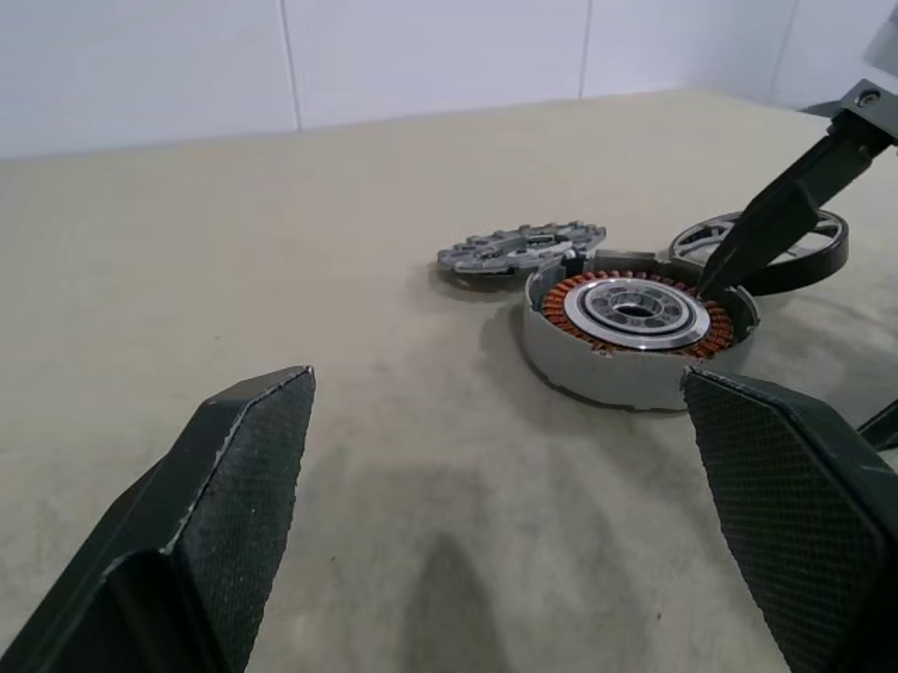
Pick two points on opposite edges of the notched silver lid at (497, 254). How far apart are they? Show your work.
Physical size: about 8.5 cm
Edges: (438, 267), (604, 232)
Size in the image = sqrt((604 - 438)^2 + (267 - 232)^2) = 170 px
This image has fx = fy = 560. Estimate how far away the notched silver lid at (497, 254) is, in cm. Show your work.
Depth = focal length * physical size / size in the image = 560 * 8.5 / 170 = 28.0 cm
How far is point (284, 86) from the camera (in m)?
0.567
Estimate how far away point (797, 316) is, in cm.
24.8
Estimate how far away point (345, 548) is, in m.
0.144
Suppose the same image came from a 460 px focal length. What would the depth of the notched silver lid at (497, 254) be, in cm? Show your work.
Depth = focal length * physical size / size in the image = 460 * 8.5 / 170 = 23.0 cm
